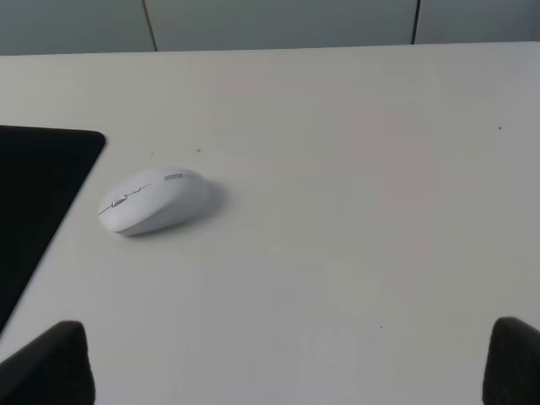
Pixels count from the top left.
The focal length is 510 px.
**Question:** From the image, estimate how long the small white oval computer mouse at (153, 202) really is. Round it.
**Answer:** around 11 centimetres

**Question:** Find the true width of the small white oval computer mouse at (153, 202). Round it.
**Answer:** My estimate is 6 centimetres.

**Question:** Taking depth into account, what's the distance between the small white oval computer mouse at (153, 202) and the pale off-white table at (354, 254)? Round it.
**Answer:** Roughly 19 centimetres.

